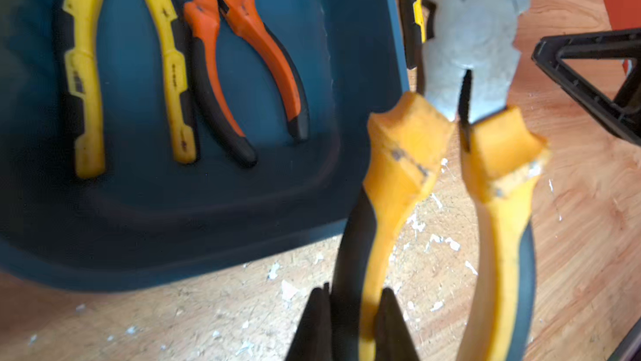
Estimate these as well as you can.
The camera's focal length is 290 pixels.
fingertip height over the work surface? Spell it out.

Nine centimetres

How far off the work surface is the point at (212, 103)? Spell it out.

Two centimetres

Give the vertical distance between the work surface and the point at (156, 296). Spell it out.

Zero centimetres

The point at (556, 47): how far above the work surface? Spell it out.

Nine centimetres

